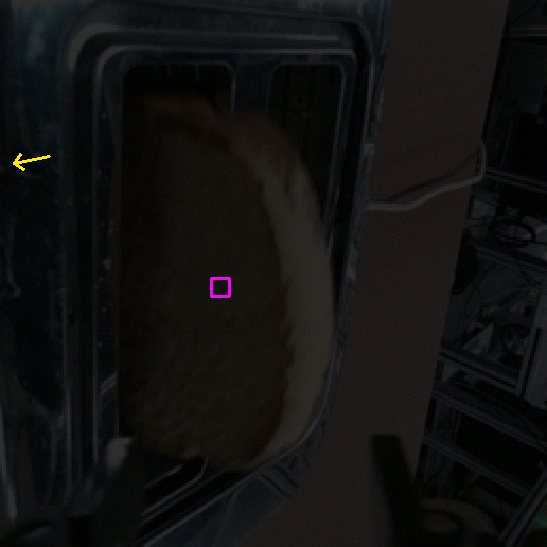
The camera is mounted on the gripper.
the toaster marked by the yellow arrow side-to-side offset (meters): left: 0.050
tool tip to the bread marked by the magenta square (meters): 0.046
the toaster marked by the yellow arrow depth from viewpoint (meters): 0.135
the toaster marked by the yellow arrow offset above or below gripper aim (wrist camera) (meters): up: 0.077
